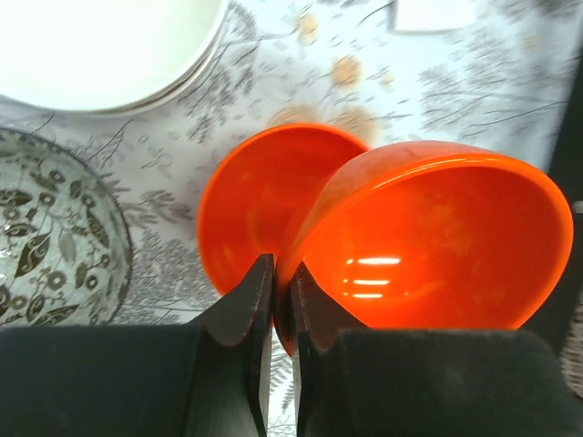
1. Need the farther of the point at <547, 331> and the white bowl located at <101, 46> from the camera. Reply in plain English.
Depth comparison of the point at <547, 331> and the white bowl located at <101, 46>: the farther is the point at <547, 331>.
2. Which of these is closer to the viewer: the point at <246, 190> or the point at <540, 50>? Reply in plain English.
When the point at <246, 190> and the point at <540, 50> are compared by distance to the camera, the closer is the point at <246, 190>.
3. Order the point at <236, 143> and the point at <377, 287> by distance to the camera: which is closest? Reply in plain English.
Weighing the point at <236, 143> against the point at <377, 287> for camera distance, the nearer is the point at <377, 287>.
